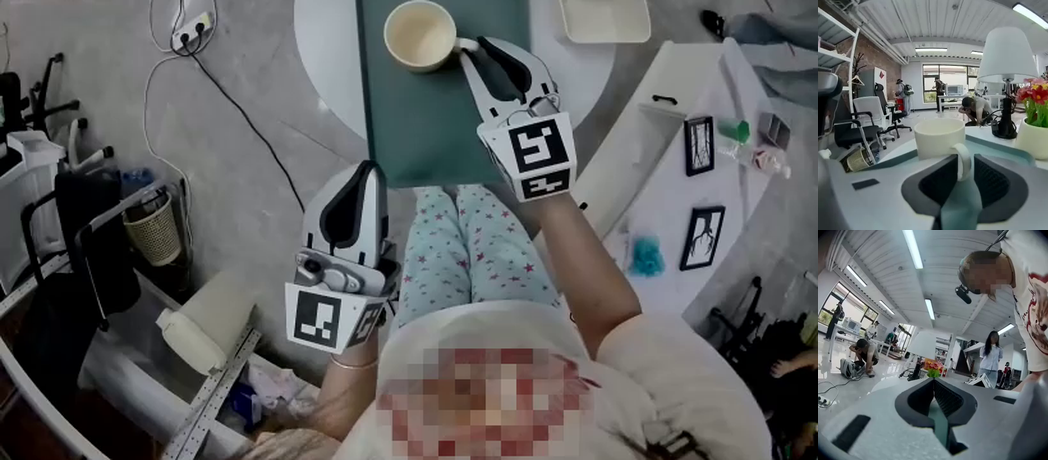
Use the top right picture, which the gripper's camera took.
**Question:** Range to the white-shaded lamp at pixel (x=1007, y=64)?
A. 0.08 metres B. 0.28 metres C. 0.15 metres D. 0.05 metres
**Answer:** C

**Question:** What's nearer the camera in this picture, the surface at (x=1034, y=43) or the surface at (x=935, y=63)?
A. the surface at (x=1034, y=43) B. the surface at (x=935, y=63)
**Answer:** A

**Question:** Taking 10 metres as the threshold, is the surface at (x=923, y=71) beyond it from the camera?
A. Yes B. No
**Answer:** B

